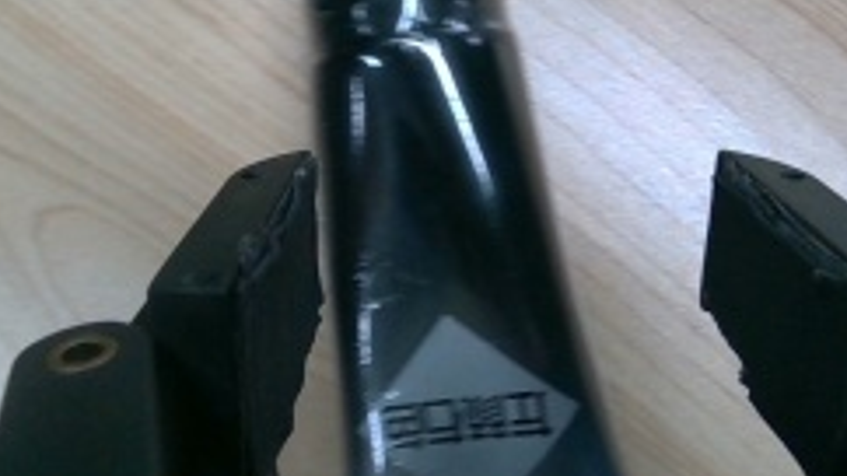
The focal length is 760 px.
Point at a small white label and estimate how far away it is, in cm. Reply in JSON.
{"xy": [467, 425], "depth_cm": 13.3}
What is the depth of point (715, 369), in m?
0.153
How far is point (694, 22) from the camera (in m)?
0.162
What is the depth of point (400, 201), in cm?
13.6
